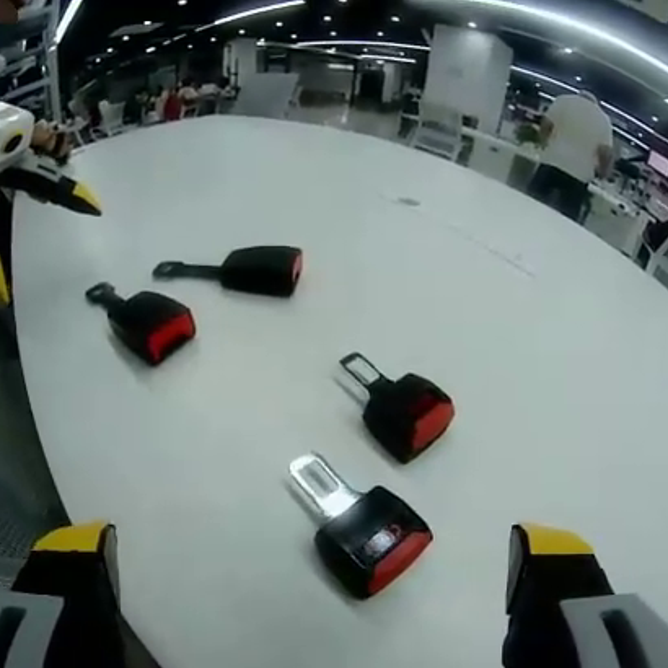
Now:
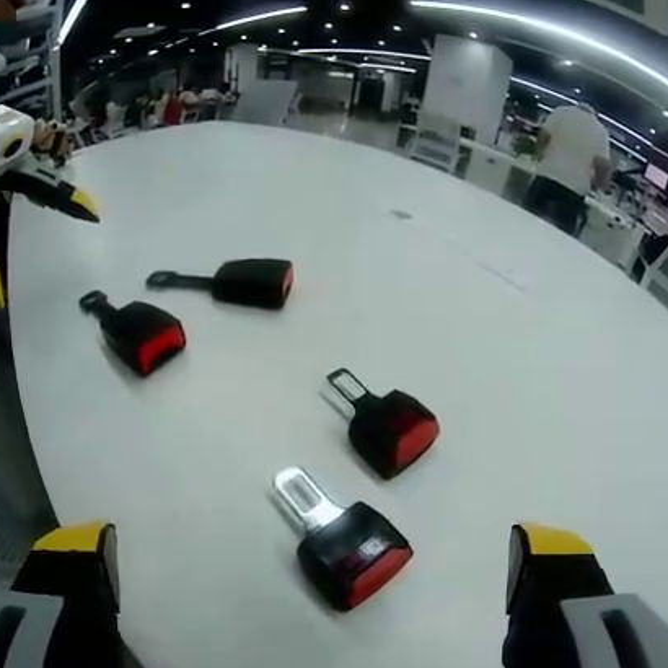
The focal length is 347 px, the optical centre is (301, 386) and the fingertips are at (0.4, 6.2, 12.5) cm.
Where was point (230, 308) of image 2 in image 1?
[239, 296]
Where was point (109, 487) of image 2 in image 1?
[119, 479]
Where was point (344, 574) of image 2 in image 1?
[364, 560]
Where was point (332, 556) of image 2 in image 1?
[351, 542]
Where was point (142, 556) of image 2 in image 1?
[151, 550]
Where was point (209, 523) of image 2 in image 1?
[222, 513]
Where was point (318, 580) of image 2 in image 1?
[336, 568]
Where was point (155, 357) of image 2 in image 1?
[165, 346]
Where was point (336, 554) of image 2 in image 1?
[355, 541]
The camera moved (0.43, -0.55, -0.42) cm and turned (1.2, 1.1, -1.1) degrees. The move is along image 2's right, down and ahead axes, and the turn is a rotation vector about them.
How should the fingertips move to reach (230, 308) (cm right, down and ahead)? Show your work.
In image 1: (239, 296)
Lens distortion: small
Corrected for the turn = (239, 296) rotated by (-1.2, -1.1, 1.1) degrees = (234, 302)
Parallax in y = 302 - 308 = -6 px, too small to triangulate
Estimated depth ≈ 34.2 cm
Right of the camera ≈ -7.2 cm
Down from the camera ≈ -7.9 cm
From the fingertips = (right, down, depth) - fingertips = (-7.2, -7.9, 34.2) - (0.4, 6.2, 12.5) = (-7.6, -14.1, 21.7) cm
Between the fingers? no
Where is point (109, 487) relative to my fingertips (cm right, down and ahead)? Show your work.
In image 1: (119, 479)
Lens distortion: too large to triangulate
Estimated depth ≈ 19.9 cm
Right of the camera ≈ -12.8 cm
Down from the camera ≈ 6.8 cm
From the fingertips = (right, down, depth) - fingertips = (-12.8, 6.8, 19.9) - (0.4, 6.2, 12.5) = (-13.2, 0.6, 7.4) cm
Between the fingers? no
